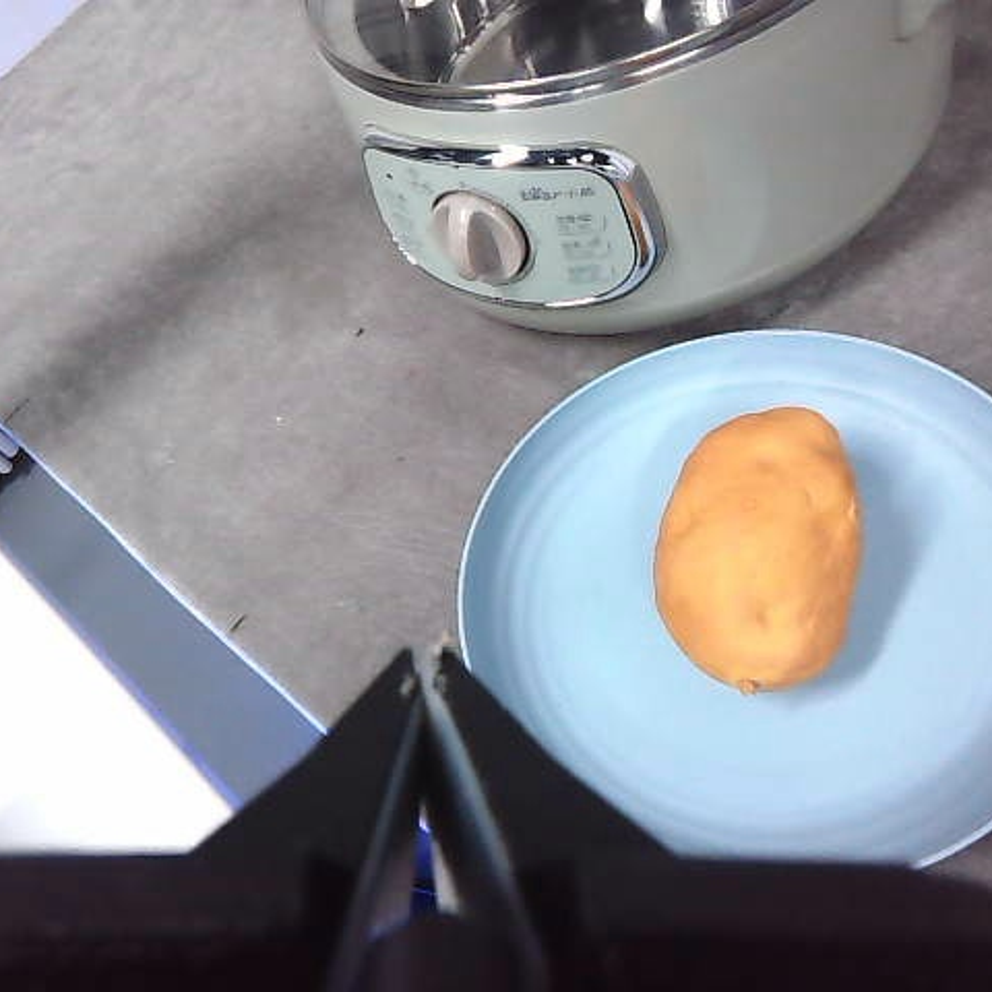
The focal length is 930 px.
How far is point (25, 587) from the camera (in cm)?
45.9
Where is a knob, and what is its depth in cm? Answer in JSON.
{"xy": [480, 236], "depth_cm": 34.2}
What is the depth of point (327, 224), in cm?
51.7
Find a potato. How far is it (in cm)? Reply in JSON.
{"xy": [755, 567], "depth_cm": 27.7}
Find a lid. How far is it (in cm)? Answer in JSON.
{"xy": [466, 52], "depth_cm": 40.2}
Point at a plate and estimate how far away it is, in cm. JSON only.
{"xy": [897, 755], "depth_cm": 28.8}
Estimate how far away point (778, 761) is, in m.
0.30
